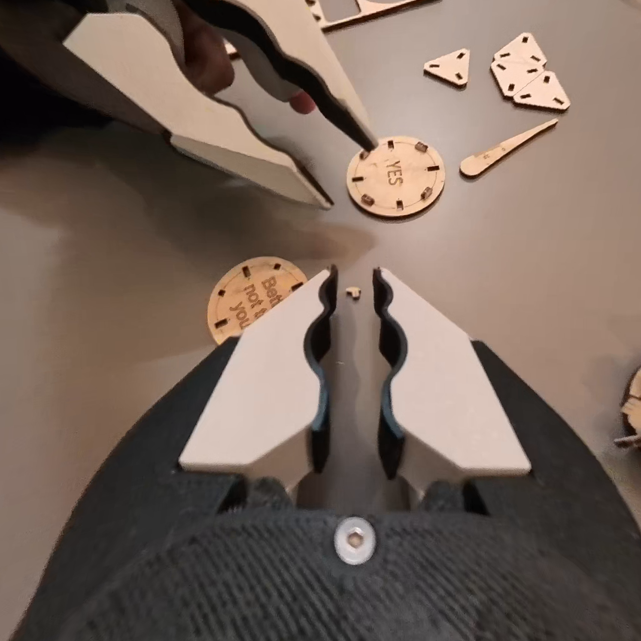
Taking depth into account, the spot at pixel (637, 634) and the spot at pixel (372, 469) are 10.7 centimeters apart.
The distance between the camera and the spot at pixel (377, 264) comes out to 16.9 centimeters.
The vector from the spot at pixel (238, 194) to the spot at pixel (92, 330) has a length of 10.4 centimeters.
The scene depth at the spot at pixel (637, 634) is 4.0 centimeters.
The spot at pixel (205, 279) has a depth from the camera of 18.7 centimeters.
The camera is separated from the spot at pixel (238, 194) by 20.0 centimeters.
The straight-line distance between the spot at pixel (205, 279) and the spot at pixel (377, 264) is 9.0 centimeters.
Looking at the spot at pixel (372, 469) and the spot at pixel (185, 304), the camera sits closer to the spot at pixel (372, 469).
